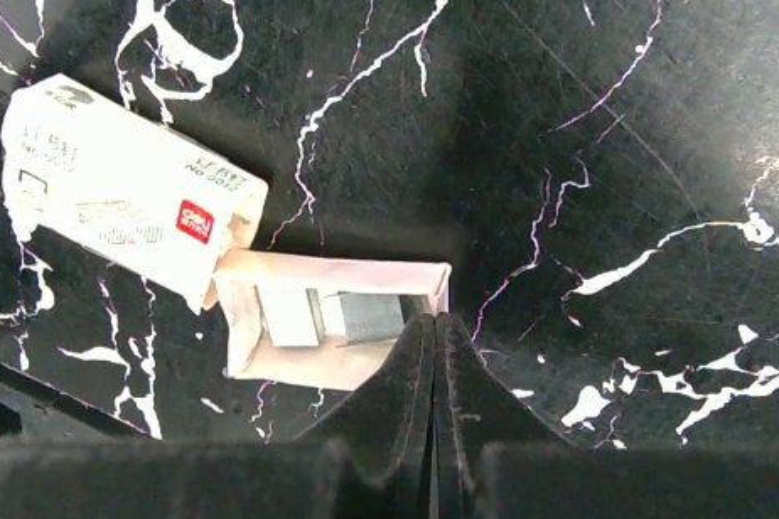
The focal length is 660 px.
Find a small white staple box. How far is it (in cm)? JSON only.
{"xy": [95, 172], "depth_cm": 14.1}
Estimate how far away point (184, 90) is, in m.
0.147
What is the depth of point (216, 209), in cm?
13.9
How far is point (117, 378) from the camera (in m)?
0.203
